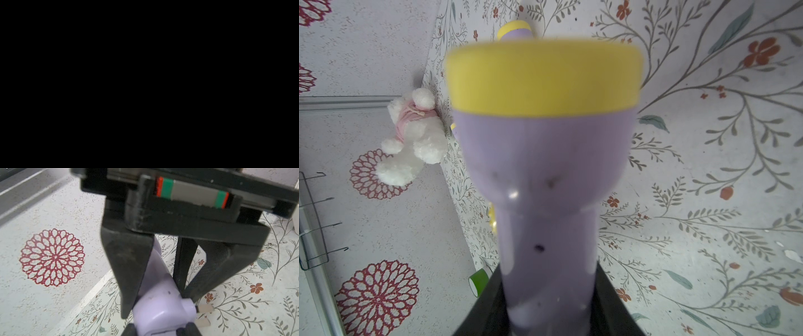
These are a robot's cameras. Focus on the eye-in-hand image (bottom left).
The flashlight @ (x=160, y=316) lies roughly 1.4 cm from the fingertips.
